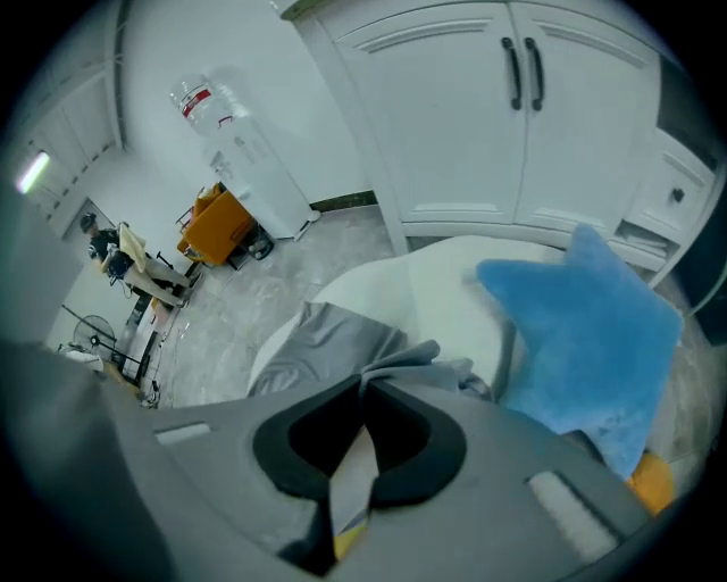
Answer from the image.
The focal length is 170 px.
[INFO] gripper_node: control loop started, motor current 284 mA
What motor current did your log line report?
284 mA
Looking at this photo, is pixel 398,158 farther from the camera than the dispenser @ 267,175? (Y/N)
N
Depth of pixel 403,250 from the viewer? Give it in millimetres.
529
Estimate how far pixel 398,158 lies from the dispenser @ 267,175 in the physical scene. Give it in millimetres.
984
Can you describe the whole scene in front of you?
I'm looking into a room with a grey floor and white walls, with a blue star-shaped cushion and grey fabric resting on a pale, rounded surface close to my gripper. Behind them is a white cabinet with dark handles, and to the left stands a white water dispenser with a bottle on top, next to something orange. Further back, a person in a dark top and light trousers is near a standing fan.
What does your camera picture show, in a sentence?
It shows my grey gripper near some grey fabric and a blue star-shaped cushion, in a room with white cabinetry, a water dispenser and a person in the background.
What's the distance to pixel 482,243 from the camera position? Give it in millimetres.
328
